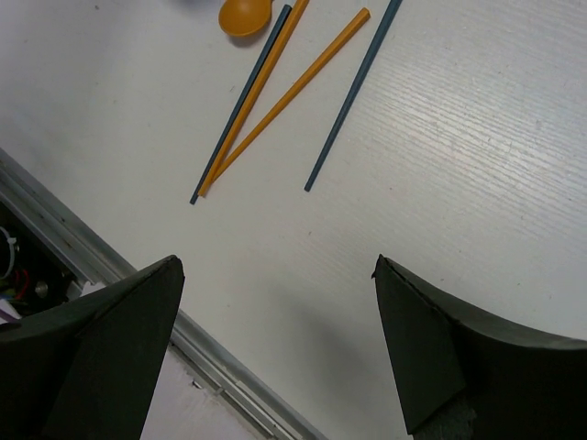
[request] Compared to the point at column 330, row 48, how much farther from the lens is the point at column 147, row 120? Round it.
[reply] around 8 centimeters
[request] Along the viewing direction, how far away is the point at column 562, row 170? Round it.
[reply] around 22 centimeters
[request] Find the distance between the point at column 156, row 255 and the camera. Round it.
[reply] around 36 centimeters
